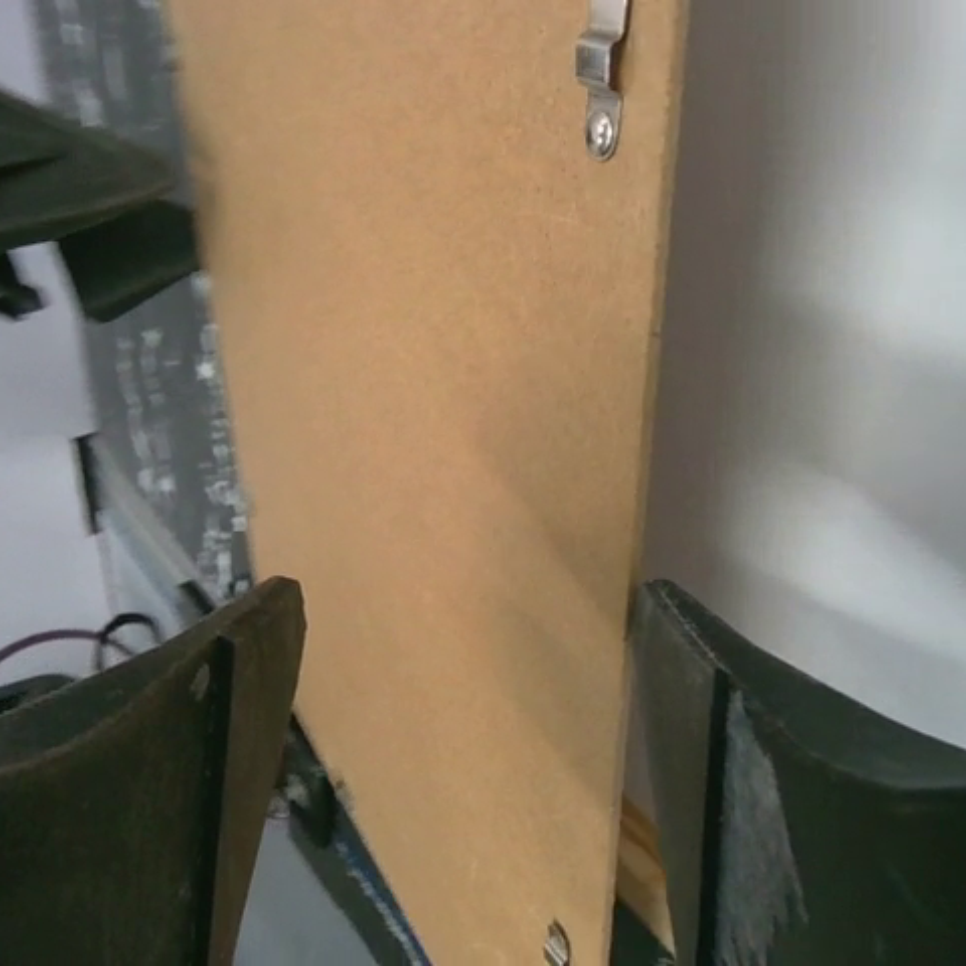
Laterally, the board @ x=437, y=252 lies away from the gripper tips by 6 mm to the left.
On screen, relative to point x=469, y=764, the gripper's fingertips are higher.
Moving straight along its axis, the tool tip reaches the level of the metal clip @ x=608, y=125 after 42 mm.
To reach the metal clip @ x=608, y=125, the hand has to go right.
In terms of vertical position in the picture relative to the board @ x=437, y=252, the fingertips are further down.
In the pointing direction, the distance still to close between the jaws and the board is 76 mm.
